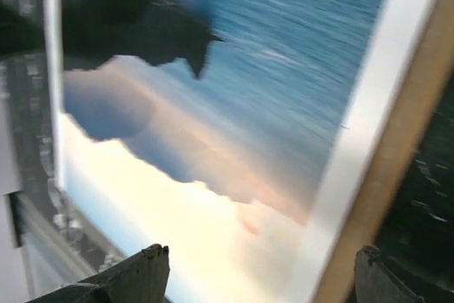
**Question:** Is the target, the brown backing board located at (448,15), left or right of where the fingers are?
**Answer:** Right.

**Question:** In the direction the gripper is pointing, how far off is the brown backing board located at (448,15) in cm? No need to be exact. Spell it out.
**Answer:** Five centimetres.

